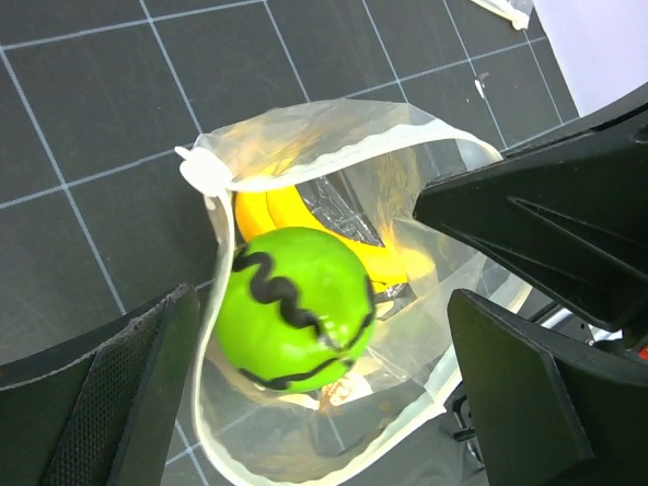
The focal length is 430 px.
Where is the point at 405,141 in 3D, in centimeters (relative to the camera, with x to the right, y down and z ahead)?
(2.8, -3.4, 14.5)

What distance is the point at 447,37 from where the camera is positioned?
46.9cm

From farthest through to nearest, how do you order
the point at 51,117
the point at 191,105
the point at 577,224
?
the point at 191,105, the point at 51,117, the point at 577,224

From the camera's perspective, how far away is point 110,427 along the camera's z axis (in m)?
0.090

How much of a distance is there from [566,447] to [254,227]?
0.850 ft

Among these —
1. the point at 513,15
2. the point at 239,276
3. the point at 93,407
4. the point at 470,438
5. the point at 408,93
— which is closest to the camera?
the point at 93,407

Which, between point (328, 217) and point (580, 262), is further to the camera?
point (328, 217)

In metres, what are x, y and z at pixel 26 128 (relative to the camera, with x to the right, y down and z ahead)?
(-0.215, -0.083, 0.313)

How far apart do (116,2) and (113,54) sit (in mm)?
44

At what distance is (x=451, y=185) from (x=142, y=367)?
11.5cm

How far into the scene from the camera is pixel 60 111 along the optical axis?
1.058 ft

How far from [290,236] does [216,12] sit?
280 millimetres

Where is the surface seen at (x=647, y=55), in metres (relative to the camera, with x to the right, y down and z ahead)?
(0.383, -0.223, 0.498)

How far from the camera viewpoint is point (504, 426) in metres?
0.104

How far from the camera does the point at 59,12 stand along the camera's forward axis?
332 millimetres

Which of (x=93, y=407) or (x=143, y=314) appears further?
(x=143, y=314)

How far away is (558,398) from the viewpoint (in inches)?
3.12

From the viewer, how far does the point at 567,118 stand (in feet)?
1.719

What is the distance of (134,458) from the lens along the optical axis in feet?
0.331

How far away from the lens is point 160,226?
1.105ft

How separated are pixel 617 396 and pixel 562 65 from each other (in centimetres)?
58.9

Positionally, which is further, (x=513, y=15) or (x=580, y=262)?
(x=513, y=15)

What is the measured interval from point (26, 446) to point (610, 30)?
0.674 meters
